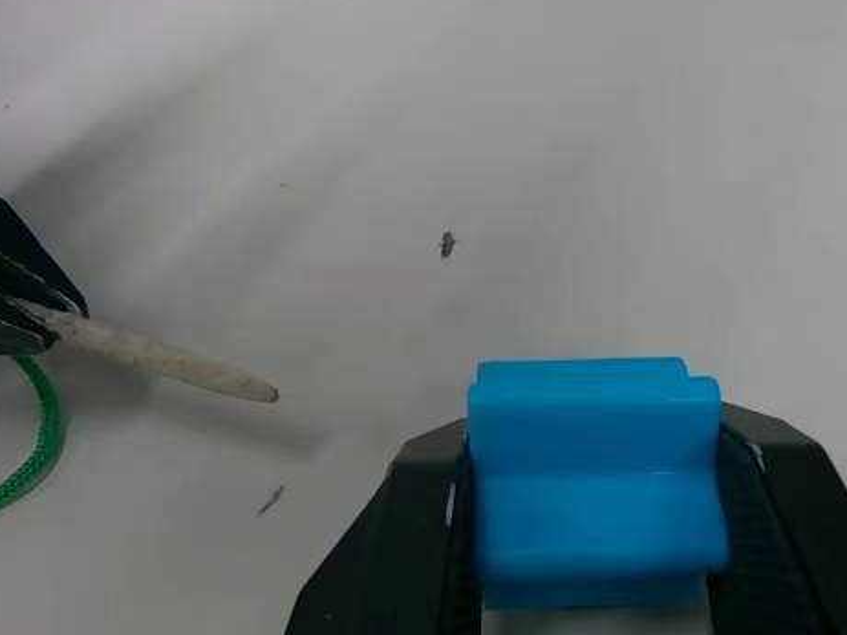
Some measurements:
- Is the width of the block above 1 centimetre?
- yes
